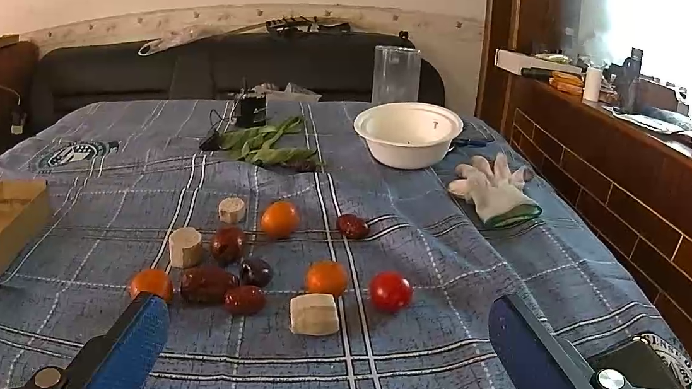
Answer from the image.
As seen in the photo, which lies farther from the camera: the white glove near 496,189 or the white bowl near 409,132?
The farther one is the white bowl.
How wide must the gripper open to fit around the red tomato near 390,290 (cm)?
Around 3.1 cm across.
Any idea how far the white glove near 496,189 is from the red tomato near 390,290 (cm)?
It's about 21.8 cm.
